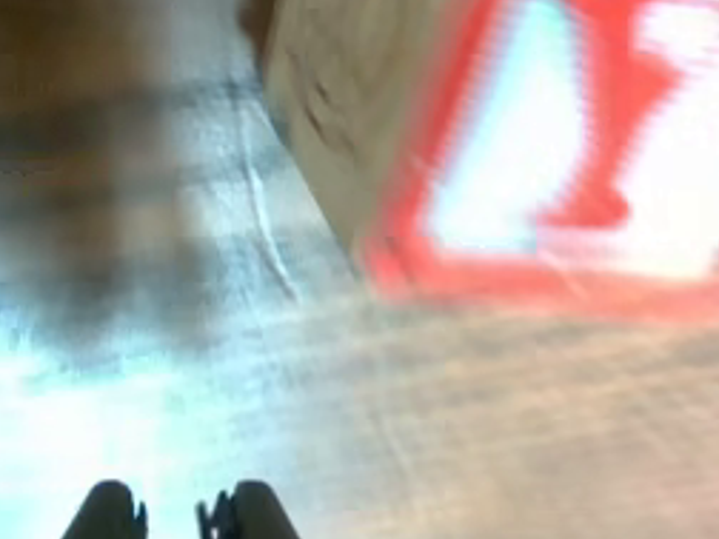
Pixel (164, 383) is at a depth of 0.110 meters.
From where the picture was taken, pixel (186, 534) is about 0.129 meters away.
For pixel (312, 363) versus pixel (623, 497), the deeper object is pixel (623, 497).
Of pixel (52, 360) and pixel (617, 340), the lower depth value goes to pixel (52, 360).
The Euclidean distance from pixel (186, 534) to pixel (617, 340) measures 0.063 meters.
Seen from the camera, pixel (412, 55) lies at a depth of 0.062 meters.
